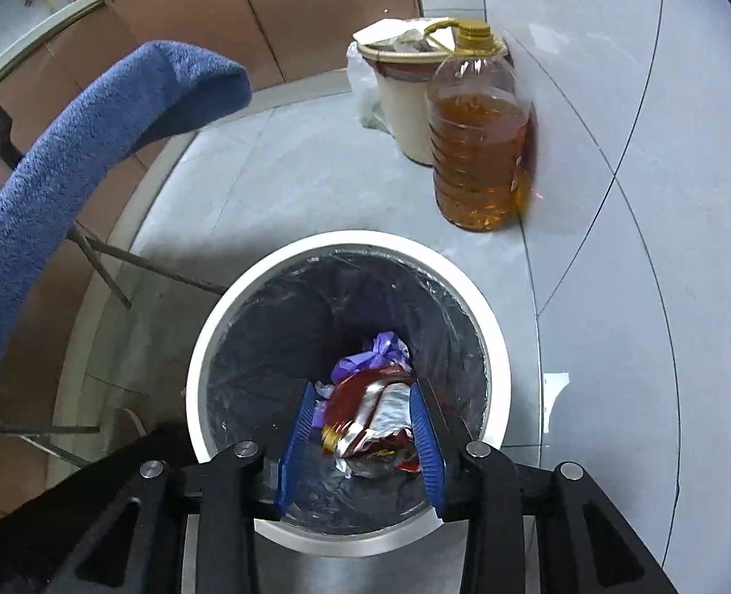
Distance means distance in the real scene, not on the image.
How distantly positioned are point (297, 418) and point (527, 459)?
41.5cm

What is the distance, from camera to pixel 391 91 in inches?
19.64

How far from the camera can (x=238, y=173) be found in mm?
793

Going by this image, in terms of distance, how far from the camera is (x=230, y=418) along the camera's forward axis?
0.246 meters

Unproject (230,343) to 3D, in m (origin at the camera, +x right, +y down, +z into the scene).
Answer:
(-0.120, 0.041, 0.265)

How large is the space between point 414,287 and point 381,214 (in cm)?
38.2

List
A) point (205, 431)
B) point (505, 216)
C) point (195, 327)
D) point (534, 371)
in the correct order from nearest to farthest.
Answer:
point (205, 431) < point (534, 371) < point (505, 216) < point (195, 327)

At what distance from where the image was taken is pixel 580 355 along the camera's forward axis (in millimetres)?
279

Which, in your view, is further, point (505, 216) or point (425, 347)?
point (505, 216)

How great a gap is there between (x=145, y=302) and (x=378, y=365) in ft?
2.146

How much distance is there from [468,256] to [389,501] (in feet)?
1.357

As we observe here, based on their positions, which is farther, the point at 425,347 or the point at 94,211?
the point at 94,211

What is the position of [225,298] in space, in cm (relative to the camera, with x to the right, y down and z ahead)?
(-12.1, 0.1, 26.0)

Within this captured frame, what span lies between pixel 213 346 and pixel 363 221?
0.428 metres

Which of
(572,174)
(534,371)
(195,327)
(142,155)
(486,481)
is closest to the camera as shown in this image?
(486,481)

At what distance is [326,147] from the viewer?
0.751m

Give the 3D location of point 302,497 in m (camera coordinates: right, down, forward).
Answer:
(-0.053, 0.168, 0.225)

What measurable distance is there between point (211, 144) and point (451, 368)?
1088 millimetres

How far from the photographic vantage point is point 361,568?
33.7cm

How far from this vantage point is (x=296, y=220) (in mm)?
653

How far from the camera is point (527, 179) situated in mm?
439

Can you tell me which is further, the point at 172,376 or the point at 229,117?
the point at 229,117

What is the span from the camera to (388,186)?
641mm
